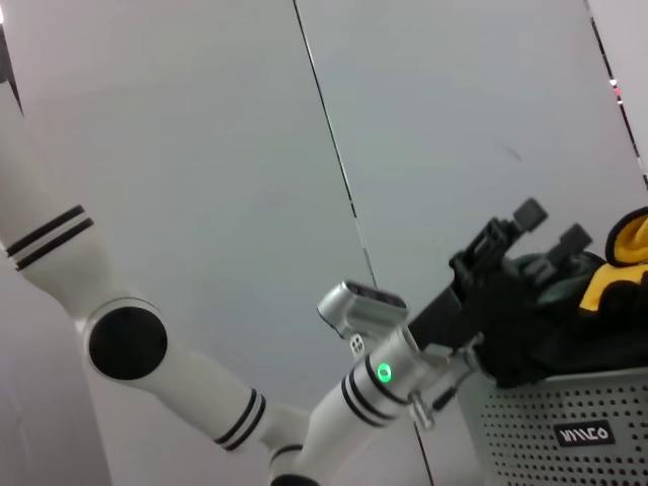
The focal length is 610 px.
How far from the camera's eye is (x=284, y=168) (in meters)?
0.841

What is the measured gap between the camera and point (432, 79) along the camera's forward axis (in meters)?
0.864

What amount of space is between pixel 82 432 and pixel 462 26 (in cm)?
156.3

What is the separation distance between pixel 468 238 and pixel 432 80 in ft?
0.748

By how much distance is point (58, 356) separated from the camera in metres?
1.834

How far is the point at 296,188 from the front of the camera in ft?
2.752

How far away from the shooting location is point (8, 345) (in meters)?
1.835

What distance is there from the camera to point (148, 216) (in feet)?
2.676

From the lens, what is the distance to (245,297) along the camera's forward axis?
815 millimetres

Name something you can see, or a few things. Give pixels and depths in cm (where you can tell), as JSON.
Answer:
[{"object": "box", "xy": [547, 426], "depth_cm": 55.4}, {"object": "towel", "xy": [630, 248]}]

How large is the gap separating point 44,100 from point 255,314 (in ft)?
1.310

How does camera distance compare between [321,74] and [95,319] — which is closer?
[95,319]

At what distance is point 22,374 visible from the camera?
6.016 ft

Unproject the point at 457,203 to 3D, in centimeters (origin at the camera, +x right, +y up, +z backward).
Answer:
(17.5, 5.8, -84.8)

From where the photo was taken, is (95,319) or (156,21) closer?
(95,319)

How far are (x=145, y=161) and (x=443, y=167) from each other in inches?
16.01

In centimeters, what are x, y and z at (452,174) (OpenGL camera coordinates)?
(16.8, 9.7, -85.2)

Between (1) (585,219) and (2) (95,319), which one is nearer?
(2) (95,319)
